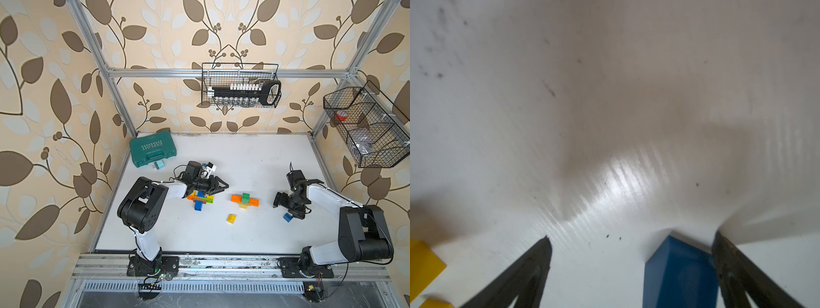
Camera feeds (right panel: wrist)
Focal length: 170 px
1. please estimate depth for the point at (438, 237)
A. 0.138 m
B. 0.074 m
A. 0.138 m
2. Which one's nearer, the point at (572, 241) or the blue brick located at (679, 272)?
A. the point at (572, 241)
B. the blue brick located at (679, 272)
B. the blue brick located at (679, 272)
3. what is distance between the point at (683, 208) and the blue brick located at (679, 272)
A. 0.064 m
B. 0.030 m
B. 0.030 m
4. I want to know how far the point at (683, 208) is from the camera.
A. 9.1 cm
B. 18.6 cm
A. 9.1 cm
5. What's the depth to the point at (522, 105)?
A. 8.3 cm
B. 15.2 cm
A. 8.3 cm
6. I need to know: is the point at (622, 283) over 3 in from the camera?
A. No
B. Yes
B. Yes
